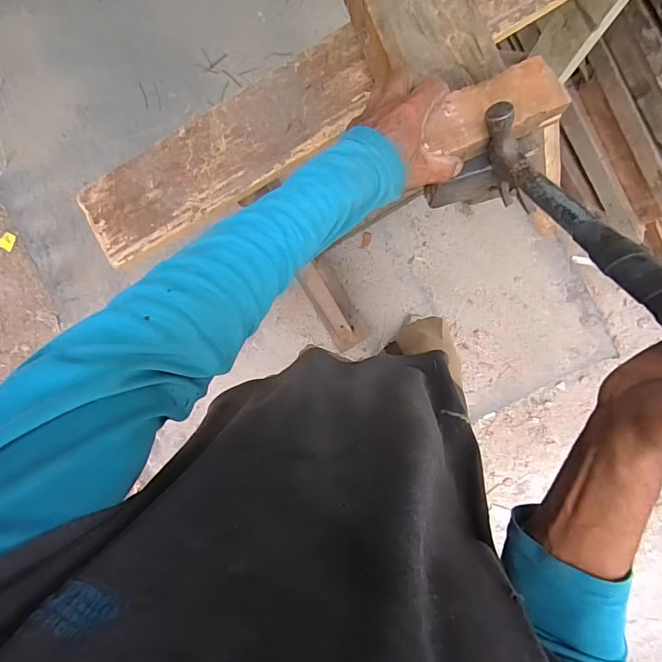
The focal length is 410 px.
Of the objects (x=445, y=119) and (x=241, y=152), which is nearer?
(x=445, y=119)

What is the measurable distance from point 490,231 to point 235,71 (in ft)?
3.189

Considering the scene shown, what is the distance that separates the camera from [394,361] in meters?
0.566

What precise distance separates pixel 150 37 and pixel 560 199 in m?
1.557

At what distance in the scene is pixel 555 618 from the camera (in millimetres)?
303

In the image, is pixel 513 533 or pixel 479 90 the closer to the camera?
pixel 513 533

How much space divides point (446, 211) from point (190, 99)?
3.002 ft

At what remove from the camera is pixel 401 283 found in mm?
1274

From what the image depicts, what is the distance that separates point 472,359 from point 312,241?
3.363 feet

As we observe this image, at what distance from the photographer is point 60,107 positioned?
137.3 cm

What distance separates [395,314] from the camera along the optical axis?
1.276 metres

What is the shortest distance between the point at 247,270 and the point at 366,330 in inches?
38.77

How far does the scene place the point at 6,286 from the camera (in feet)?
4.563

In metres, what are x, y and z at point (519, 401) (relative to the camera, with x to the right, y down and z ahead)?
(0.575, 0.214, 1.250)

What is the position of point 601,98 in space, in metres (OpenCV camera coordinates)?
(0.682, -0.588, 1.037)

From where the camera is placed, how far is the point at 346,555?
18.2 centimetres

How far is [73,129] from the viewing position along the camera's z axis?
4.484 ft

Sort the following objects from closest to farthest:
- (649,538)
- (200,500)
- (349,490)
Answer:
1. (200,500)
2. (349,490)
3. (649,538)

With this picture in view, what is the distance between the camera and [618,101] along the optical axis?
1008mm

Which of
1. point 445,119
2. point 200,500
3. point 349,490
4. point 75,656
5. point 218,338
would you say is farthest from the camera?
point 445,119

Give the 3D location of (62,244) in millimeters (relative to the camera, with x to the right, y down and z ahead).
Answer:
(-911, -294, 1392)

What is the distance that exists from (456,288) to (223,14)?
1173mm

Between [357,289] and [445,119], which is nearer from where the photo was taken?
[445,119]
